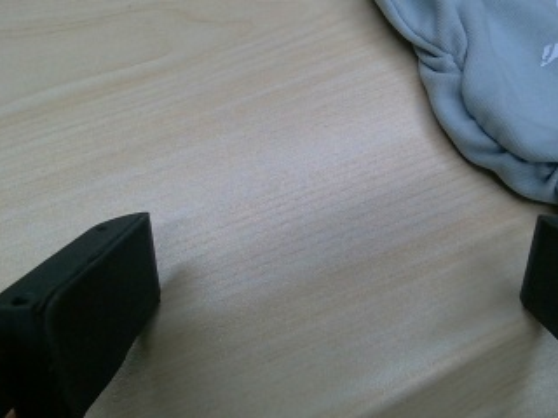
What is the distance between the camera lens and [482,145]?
104mm

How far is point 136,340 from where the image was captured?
94 mm

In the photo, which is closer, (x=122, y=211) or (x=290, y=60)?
(x=122, y=211)

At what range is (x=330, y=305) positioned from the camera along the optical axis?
0.309ft

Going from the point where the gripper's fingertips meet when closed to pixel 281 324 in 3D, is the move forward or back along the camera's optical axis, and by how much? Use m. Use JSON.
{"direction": "back", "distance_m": 0.019}

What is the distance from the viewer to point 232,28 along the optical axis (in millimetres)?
142

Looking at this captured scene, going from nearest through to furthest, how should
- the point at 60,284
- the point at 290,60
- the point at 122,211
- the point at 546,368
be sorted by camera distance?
1. the point at 60,284
2. the point at 546,368
3. the point at 122,211
4. the point at 290,60

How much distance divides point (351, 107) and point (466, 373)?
8.3cm

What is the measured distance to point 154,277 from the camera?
0.09 m

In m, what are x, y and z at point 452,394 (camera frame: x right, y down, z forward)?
(0.040, 0.042, 0.083)

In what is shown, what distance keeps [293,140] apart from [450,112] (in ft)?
0.16

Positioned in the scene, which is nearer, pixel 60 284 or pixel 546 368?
pixel 60 284

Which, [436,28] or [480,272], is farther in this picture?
[436,28]

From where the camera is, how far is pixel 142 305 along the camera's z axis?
8.1cm

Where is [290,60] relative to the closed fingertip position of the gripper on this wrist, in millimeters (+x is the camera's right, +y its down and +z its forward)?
(-13, -60, 20)

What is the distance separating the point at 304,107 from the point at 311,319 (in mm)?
68

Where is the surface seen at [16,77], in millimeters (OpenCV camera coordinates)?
(-91, -46, 137)

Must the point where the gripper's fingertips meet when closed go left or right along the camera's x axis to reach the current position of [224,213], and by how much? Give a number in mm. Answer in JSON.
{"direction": "left", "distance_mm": 33}

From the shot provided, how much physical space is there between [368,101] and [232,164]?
4.9 cm

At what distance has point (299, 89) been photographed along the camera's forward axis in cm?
12.6

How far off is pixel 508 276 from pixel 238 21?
4.95 inches

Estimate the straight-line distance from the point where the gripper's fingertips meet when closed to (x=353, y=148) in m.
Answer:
0.03

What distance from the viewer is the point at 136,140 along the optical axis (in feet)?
0.40

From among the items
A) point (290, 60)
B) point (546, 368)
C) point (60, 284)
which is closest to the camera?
point (60, 284)

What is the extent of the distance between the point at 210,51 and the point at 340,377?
4.51 inches

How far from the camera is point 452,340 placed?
0.290 feet

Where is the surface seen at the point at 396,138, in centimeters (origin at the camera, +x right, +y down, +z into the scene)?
(3.7, -2.2, 11.5)
